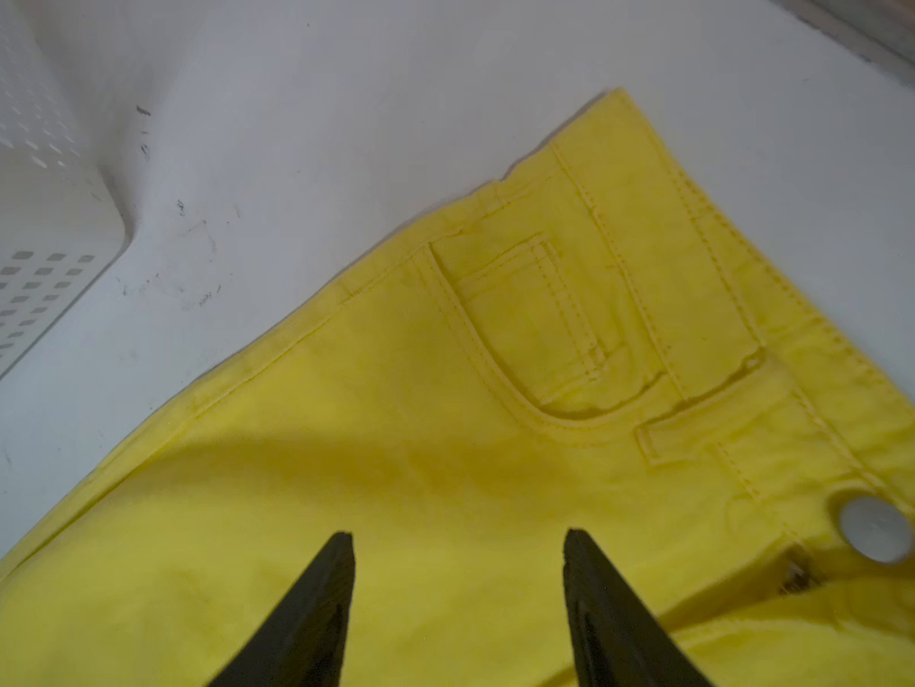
TCP to the metal button along tool axis: 28 mm.
distance, fingertips to the trousers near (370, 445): 89 mm.
the metal button lateral displacement from the jaws: 144 mm right.
